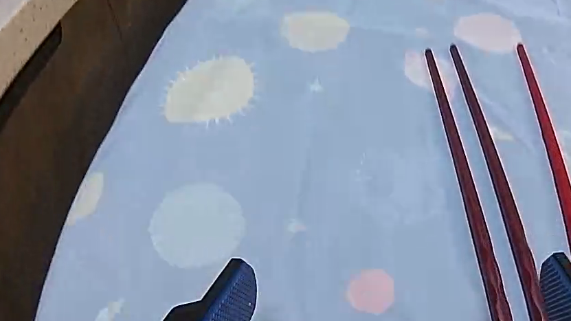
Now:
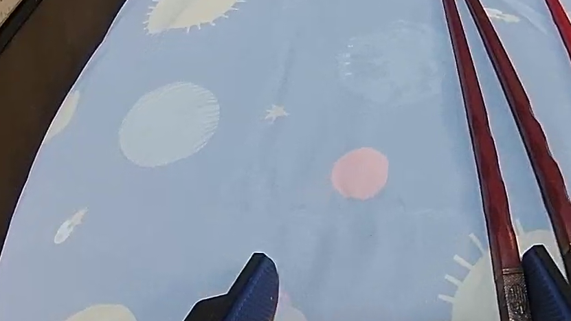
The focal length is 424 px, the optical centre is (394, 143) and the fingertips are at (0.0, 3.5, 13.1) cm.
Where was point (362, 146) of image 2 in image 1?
[373, 268]
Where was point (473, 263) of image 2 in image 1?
out of view
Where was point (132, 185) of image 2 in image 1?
[167, 284]
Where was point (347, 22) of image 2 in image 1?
[358, 134]
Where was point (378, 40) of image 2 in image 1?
[387, 158]
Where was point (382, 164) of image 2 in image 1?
[389, 285]
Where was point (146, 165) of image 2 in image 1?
[180, 266]
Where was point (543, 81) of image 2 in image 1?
[530, 202]
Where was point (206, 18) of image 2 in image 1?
[223, 113]
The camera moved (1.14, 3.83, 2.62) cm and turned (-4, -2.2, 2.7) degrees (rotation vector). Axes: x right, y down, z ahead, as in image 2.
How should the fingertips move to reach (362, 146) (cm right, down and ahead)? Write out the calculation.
In image 1: (373, 268)
Lens distortion: small
With the camera's turn undone = (373, 268) rotated by (4, 2.2, -2.7) degrees = (395, 237)
Shift in y = 237 - 146 = 91 px
Pixels from centre = 237 - 143 = 94 px
Depth = (focal length × move down - pixels from centre × move ahead) / shift = (424 × 3.83 - 94 × 2.62) / 91 = (1623.92 - 246.28) / 91 = 1377.64 / 91 = 15.1 cm
Right of the camera = (x - centre x) × depth / focal length = (362 - 394) × 15.1 / 424 = -1.1 cm
Down from the camera = (y - centre y) × depth / focal length = (146 - 143) × 15.1 / 424 = 0.1 cm
Offset = (right, down, depth) - fingertips = (-1.1, 0.1, 15.1) - (0.0, 3.5, 13.1) = (-1.1, -3.4, 2.0) cm
Between the fingers? no
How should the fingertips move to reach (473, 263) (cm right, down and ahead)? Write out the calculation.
In image 1: out of view, so can't triangulate
Depth by eye ≈ 12.1 cm
Right of the camera ≈ 2.3 cm
Down from the camera ≈ 3.6 cm
Offset = (right, down, depth) - fingertips = (2.3, 3.6, 12.1) - (0.0, 3.5, 13.1) = (2.3, 0.1, -1.0) cm
Between the fingers? maybe
